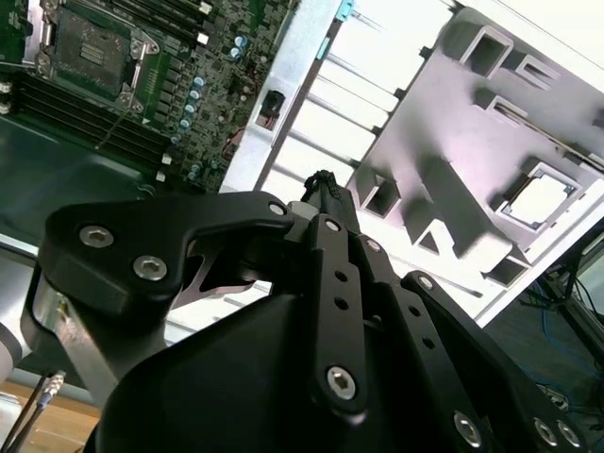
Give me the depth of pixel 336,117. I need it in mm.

approximately 359 mm

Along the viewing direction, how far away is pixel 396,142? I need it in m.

approximately 0.364 m

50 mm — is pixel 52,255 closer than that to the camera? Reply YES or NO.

NO

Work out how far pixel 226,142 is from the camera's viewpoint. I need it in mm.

approximately 356 mm

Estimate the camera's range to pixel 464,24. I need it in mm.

approximately 301 mm

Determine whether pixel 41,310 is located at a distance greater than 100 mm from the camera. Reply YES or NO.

NO

